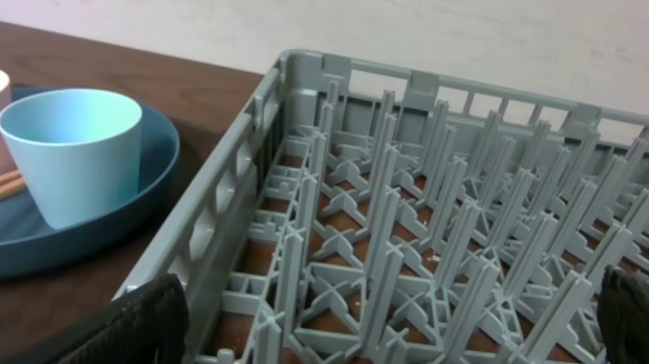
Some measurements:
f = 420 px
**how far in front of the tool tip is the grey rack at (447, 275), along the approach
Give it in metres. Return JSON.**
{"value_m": 0.166}

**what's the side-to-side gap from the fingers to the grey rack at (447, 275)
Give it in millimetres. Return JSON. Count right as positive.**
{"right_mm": 46}

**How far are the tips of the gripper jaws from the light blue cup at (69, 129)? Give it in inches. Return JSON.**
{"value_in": 12.1}

